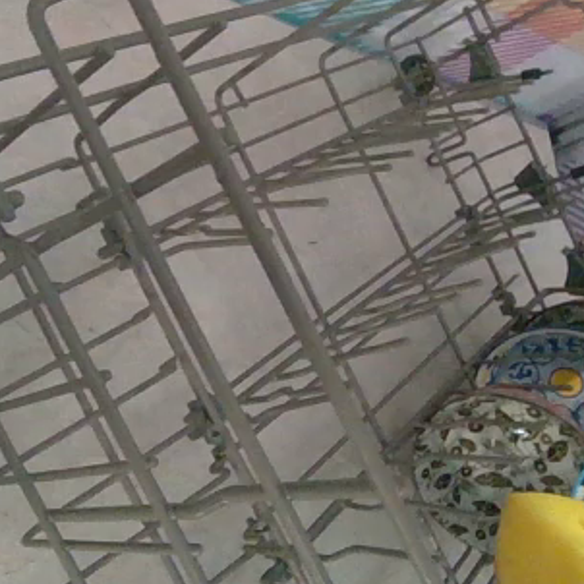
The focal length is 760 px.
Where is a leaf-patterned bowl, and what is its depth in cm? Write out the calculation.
Pixel: (492, 443)
Edges: (429, 504), (558, 409)
Span in the image = sqrt((558 - 429)^2 + (504 - 409)^2) = 160 px
True span: about 10.7 cm
Depth = focal length * true span / span in the image = 760 * 10.7 / 160 = 50.8 cm
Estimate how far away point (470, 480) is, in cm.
51.3
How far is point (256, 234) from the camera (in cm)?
16.6
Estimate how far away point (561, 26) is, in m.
0.68
